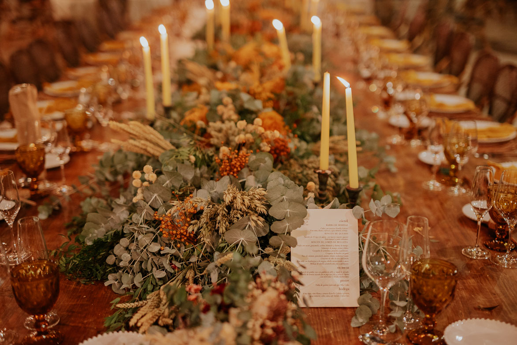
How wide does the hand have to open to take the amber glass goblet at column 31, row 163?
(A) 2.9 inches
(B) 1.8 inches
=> (A)
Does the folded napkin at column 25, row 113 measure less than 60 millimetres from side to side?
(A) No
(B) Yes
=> (A)
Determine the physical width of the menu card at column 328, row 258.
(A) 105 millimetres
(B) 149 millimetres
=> (B)
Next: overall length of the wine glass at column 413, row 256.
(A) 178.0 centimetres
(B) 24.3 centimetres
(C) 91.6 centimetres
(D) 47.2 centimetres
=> (B)
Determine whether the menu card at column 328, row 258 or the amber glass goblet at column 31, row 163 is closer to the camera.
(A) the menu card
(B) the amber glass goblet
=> (A)
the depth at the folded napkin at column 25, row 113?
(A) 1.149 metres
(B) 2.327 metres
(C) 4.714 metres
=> (B)
